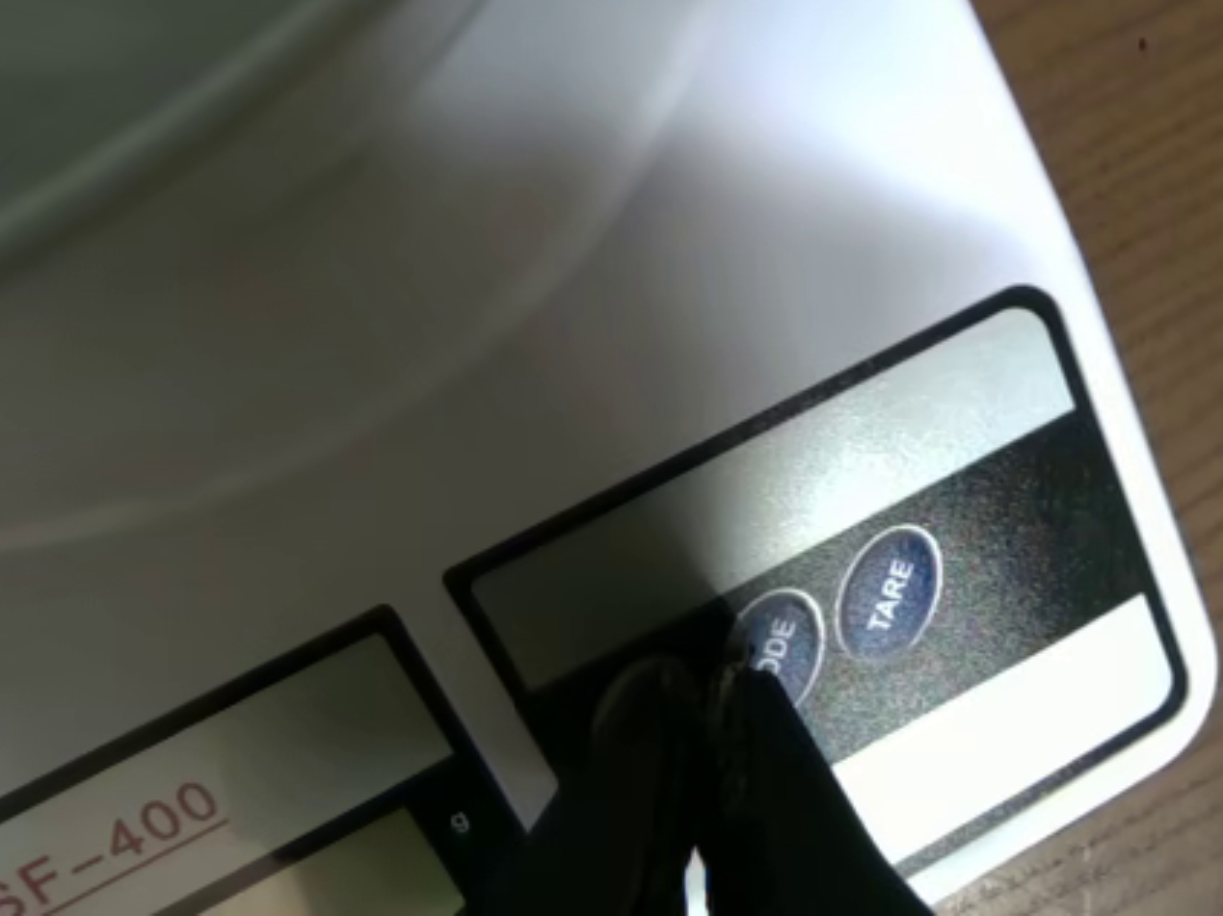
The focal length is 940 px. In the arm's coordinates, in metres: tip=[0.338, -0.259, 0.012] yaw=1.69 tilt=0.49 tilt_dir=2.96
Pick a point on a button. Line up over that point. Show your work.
Button: at (782, 642)
Spot straight below the gripper: (698, 728)
Error right in the picture ≈ 0.008 m
Error up in the picture ≈ 0.008 m
Picture right, in the arm's axes = (cos(yaw), sin(yaw)) = (cos(1.69), sin(1.69)) = (-0.119, 0.993)
Picture up, in the arm's axes = (-sin(yaw), cos(yaw)) = (-0.993, -0.119)
Move = error right * picture right + error up * picture up = 0.008 * (-0.119, 0.993) + 0.008 * (-0.993, -0.119) = (-0.009, 0.007) m
Goal = tip + move = (0.338, -0.259) + (-0.009, 0.007) = (0.329, -0.252) m
Length of the move = sqrt((-0.009)^2 + 0.007^2) = 0.011 m
Already lined up (within 0.02 m)? 0.011 < 0.02, so yes
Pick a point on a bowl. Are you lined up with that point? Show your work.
Bowl: at (65, 50)
Spot straight below the gripper: (698, 728)
Error right in the picture ≈ -0.062 m
Error up in the picture ≈ 0.066 m
Picture right, in the arm's axes = (cos(yaw), sin(yaw)) = (cos(1.69), sin(1.69)) = (-0.119, 0.993)
Picture up, in the arm's axes = (-sin(yaw), cos(yaw)) = (-0.993, -0.119)
Move = error right * picture right + error up * picture up = -0.062 * (-0.119, 0.993) + 0.066 * (-0.993, -0.119) = (-0.058, -0.069) m
Goal = tip + move = (0.338, -0.259) + (-0.058, -0.069) = (0.280, -0.328) m
Length of the move = sqrt((-0.058)^2 + (-0.069)^2) = 0.090 m
Lined up (within 0.02 m)? 0.090 >= 0.02, so no
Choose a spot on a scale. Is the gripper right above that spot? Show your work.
Scale: at (640, 336)
Spot straight below the gripper: (698, 728)
Error right in the picture ≈ -0.007 m
Error up in the picture ≈ 0.039 m
Picture right, in the arm's axes = (cos(yaw), sin(yaw)) = (cos(1.69), sin(1.69)) = (-0.119, 0.993)
Picture up, in the arm's axes = (-sin(yaw), cos(yaw)) = (-0.993, -0.119)
Move = error right * picture right + error up * picture up = -0.007 * (-0.119, 0.993) + 0.039 * (-0.993, -0.119) = (-0.038, -0.012) m
Goal = tip + move = (0.338, -0.259) + (-0.038, -0.012) = (0.300, -0.271) m
Length of the move = sqrt((-0.038)^2 + (-0.012)^2) = 0.040 m
Lined up (within 0.02 m)? 0.040 >= 0.02, so no
